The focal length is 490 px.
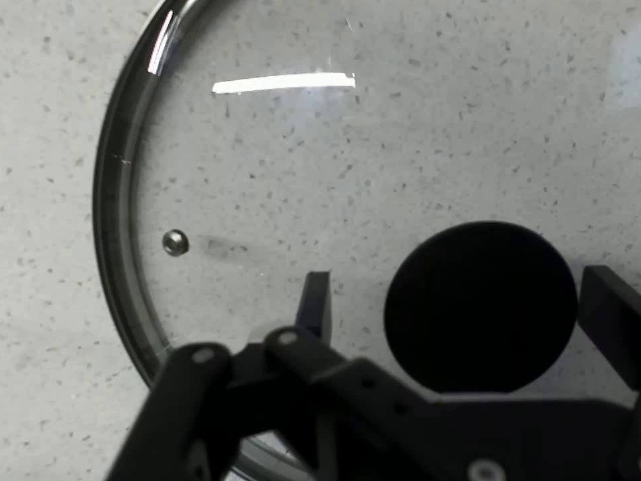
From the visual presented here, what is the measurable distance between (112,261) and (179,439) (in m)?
0.134

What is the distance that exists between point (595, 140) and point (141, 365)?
210 mm

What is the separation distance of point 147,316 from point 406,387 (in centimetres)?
15.8

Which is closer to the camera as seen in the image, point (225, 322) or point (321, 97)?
point (321, 97)

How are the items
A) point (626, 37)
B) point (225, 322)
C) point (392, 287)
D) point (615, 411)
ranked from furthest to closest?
point (225, 322) → point (626, 37) → point (392, 287) → point (615, 411)

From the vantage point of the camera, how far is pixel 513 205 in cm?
19.7

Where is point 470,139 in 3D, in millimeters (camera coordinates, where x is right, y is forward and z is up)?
(60, 190, 40)

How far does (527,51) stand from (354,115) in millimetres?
71

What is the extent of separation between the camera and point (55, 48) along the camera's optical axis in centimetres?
19.2

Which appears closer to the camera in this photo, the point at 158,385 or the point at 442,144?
the point at 158,385

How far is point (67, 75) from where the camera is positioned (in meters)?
0.194

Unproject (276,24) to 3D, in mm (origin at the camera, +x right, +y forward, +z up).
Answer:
(-16, 183, 80)

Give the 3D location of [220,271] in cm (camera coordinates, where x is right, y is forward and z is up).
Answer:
(-4.2, 21.5, -1.3)

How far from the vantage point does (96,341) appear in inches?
9.02

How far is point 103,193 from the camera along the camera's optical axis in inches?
7.68

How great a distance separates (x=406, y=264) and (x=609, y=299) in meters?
0.061

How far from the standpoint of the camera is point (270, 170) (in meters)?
0.200

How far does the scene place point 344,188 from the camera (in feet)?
0.656

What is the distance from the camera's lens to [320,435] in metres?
0.098

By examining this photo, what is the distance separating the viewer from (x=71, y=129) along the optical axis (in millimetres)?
201

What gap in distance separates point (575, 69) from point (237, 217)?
14.7cm

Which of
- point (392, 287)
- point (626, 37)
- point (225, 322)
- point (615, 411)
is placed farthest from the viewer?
point (225, 322)

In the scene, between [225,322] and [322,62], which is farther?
[225,322]
